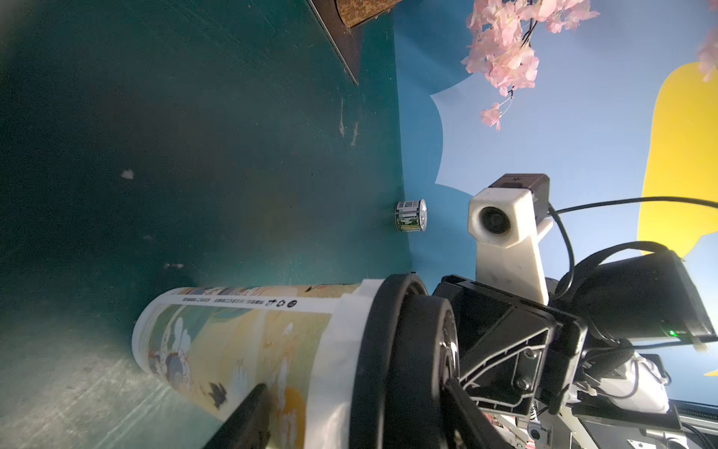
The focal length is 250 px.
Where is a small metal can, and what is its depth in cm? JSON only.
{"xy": [410, 216], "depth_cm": 54.9}
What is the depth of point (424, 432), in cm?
6.9
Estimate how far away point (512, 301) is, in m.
0.173
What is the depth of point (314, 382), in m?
0.079
